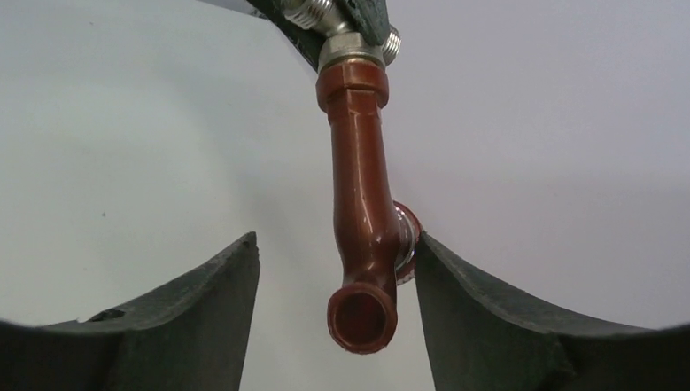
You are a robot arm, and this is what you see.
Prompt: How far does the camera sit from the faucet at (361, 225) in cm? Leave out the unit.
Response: 12.3

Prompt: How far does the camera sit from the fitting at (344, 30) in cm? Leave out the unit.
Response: 14.1

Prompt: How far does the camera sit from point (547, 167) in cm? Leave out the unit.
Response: 60.0

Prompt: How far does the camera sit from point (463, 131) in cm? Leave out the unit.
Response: 65.8

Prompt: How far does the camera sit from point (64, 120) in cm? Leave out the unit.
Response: 36.4

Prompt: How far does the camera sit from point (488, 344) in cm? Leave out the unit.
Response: 7.7

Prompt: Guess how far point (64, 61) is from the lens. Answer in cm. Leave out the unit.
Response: 40.1

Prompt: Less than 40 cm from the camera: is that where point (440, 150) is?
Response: no

